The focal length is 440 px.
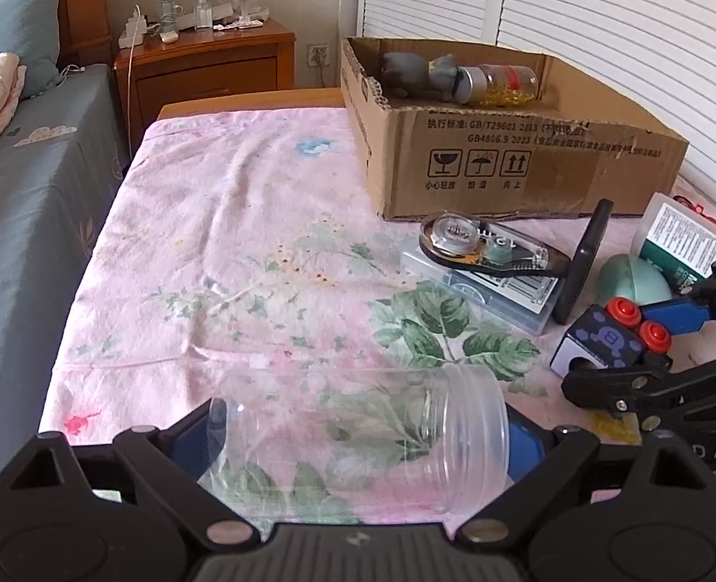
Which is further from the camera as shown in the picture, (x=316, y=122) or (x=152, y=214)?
(x=316, y=122)

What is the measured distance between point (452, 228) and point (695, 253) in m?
0.151

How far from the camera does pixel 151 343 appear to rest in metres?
0.197

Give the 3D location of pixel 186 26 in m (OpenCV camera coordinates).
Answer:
(-0.510, -0.792, 1.053)

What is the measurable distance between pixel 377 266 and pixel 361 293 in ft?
0.079

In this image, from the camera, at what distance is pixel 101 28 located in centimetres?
89.8

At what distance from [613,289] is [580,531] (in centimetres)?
20.3

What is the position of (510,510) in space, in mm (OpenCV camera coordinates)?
(26, 37, 63)

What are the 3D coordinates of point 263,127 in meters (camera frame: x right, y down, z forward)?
(-0.086, -0.150, 0.374)

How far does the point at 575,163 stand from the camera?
0.849 feet

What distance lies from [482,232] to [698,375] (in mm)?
142

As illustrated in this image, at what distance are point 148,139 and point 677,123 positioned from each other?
2.177 feet

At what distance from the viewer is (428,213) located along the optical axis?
273mm

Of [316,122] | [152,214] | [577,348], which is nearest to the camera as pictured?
[577,348]

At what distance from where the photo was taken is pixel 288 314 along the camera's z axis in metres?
0.216

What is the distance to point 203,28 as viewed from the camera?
104.4cm

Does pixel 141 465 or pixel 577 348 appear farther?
pixel 577 348

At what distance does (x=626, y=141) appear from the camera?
24.9 centimetres

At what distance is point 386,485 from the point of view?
114mm

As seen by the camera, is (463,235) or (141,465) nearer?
(141,465)

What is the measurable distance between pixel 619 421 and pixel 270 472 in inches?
6.33

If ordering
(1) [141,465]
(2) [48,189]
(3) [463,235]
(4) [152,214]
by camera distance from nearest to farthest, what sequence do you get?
(1) [141,465], (3) [463,235], (4) [152,214], (2) [48,189]

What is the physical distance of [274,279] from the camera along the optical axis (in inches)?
9.20
